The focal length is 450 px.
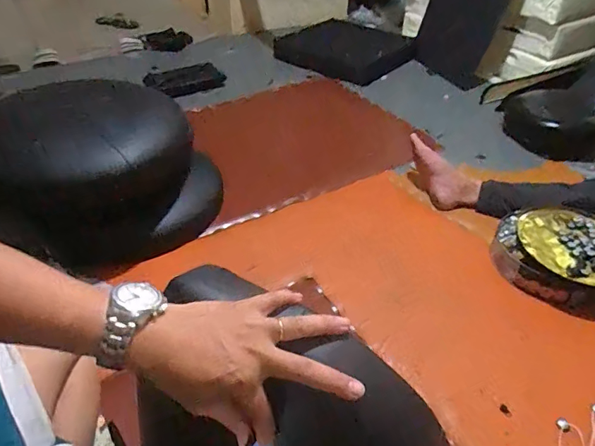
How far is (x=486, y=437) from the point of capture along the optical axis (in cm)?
74.8

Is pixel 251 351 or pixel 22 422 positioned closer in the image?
pixel 251 351

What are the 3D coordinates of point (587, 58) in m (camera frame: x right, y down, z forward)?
(1.067, -0.604, 1.658)

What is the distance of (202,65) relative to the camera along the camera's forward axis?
72.71 inches

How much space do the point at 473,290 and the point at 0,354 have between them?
84.4 centimetres

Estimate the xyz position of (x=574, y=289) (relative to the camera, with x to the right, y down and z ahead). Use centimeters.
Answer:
(58.1, 14.0, 94.5)

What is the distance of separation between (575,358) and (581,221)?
35.1cm

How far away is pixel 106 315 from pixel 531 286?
0.909 m

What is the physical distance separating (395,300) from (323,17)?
1.826m

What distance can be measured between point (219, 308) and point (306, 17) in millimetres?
2208

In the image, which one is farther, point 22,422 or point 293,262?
point 293,262

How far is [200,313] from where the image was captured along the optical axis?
1.282 feet

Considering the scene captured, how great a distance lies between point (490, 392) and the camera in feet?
2.626

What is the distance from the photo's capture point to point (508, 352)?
2.828ft

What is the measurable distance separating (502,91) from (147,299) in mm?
1610

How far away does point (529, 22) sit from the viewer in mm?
1607

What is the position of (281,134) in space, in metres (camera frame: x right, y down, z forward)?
(-0.062, -0.340, 1.742)

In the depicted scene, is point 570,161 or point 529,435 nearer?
point 529,435

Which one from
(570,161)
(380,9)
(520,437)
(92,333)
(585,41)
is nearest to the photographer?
(92,333)

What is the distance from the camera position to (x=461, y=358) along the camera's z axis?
0.848 metres

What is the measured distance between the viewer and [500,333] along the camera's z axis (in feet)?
2.925

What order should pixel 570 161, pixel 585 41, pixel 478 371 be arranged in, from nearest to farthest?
1. pixel 478 371
2. pixel 570 161
3. pixel 585 41

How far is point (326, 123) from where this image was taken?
175.8cm
